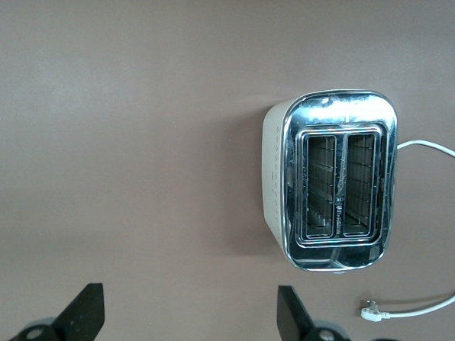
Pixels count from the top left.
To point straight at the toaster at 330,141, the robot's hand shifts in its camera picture up.
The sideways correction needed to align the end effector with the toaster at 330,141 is 0.18 metres to the right.
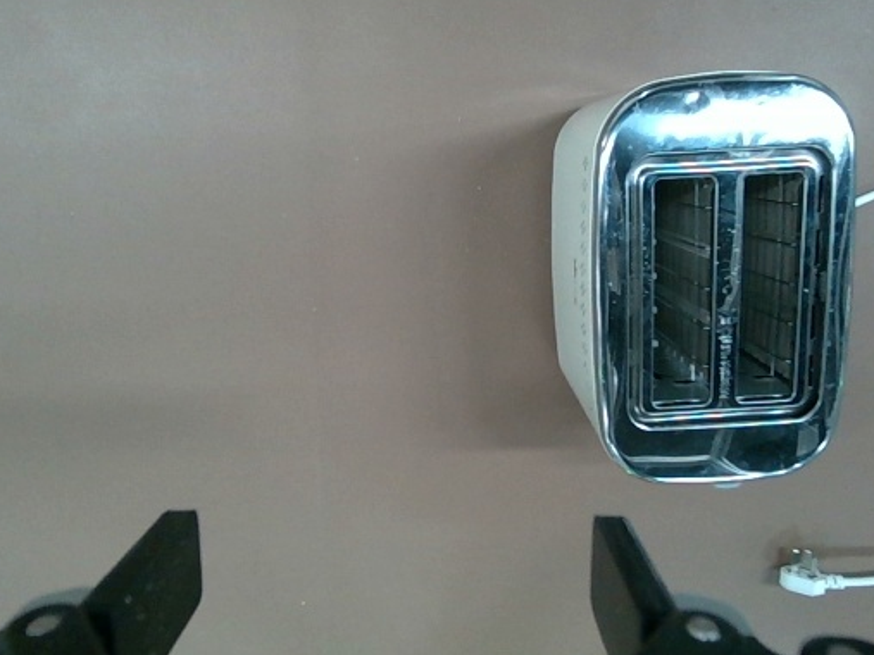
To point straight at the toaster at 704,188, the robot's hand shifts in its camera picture up.
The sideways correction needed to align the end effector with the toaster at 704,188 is 0.17 metres to the right.
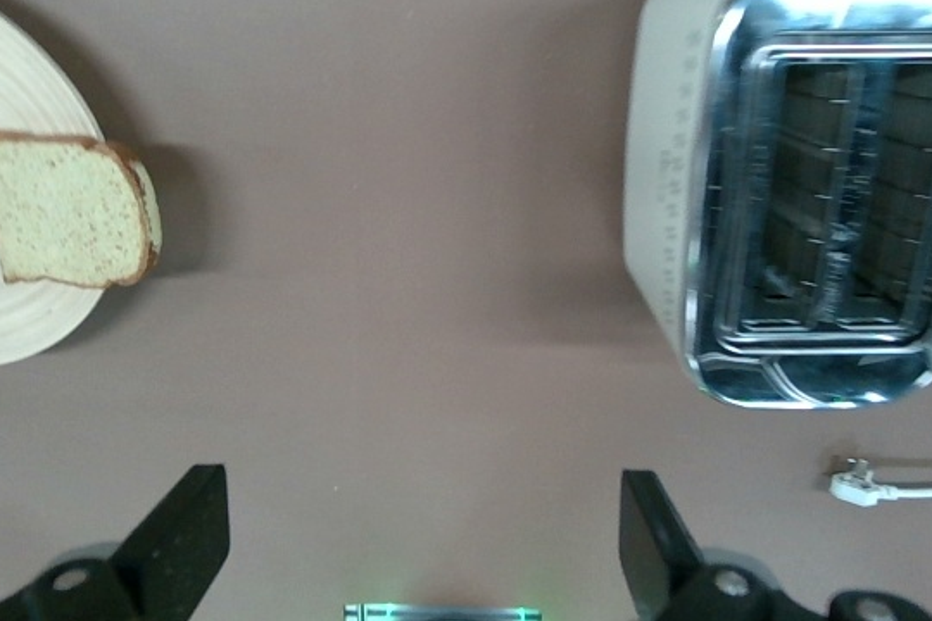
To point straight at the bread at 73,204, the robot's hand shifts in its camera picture up.
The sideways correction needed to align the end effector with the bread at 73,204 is 0.27 metres to the left.
